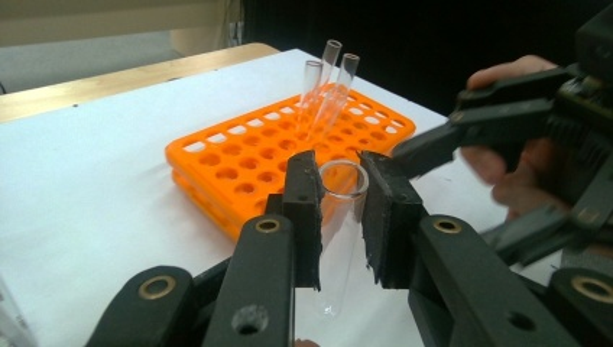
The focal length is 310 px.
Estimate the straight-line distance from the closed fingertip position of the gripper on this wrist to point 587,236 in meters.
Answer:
0.10

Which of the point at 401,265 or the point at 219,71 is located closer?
the point at 401,265

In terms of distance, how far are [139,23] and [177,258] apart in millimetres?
1601

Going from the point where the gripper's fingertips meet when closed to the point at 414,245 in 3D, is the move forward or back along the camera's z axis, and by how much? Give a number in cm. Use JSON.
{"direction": "back", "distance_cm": 3.4}

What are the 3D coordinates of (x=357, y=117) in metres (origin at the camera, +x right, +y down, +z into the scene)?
(0.056, -0.061, 0.344)

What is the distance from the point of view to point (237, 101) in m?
0.42

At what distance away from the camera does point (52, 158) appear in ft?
0.96

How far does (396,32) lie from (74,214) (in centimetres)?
111.2

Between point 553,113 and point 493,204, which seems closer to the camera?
point 553,113

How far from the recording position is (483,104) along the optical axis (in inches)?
7.25

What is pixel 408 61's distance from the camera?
3.593ft

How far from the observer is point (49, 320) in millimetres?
190

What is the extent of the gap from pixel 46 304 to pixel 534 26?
3.605 feet

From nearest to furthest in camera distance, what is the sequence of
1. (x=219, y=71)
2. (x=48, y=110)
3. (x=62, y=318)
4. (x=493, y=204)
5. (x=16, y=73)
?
(x=62, y=318)
(x=493, y=204)
(x=48, y=110)
(x=219, y=71)
(x=16, y=73)

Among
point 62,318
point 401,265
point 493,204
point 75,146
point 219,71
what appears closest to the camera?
point 401,265

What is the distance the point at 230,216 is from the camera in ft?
0.72

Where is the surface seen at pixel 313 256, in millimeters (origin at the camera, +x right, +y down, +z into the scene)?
(2, 22, 83)

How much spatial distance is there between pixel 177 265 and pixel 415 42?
107.7 cm

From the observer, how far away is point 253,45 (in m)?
0.65

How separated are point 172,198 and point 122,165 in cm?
6.8

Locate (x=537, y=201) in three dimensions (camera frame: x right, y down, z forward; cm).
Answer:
(13.6, 1.7, 18.3)

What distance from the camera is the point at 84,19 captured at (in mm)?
1294

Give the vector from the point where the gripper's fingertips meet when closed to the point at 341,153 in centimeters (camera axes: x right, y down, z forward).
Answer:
(2.2, -2.0, 17.4)

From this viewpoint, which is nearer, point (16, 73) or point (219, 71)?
point (219, 71)

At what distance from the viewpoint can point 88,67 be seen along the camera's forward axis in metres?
1.79

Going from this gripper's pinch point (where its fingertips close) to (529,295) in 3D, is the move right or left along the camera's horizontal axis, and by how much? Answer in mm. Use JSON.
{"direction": "right", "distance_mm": 27}

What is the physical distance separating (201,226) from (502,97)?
0.23 meters
